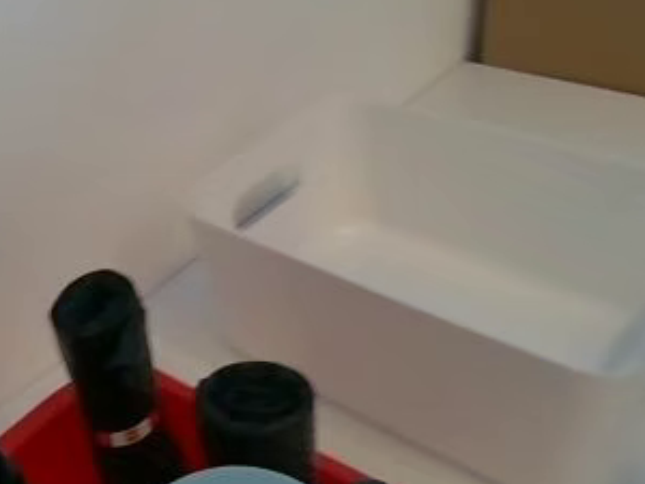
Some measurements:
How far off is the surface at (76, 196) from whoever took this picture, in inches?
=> 22.0 inches
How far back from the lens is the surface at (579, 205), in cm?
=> 59.2 centimeters
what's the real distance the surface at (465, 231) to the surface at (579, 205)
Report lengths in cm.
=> 8.9 centimeters
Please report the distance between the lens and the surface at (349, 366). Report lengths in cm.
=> 51.6 centimeters
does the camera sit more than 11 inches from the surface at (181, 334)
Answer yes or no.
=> yes
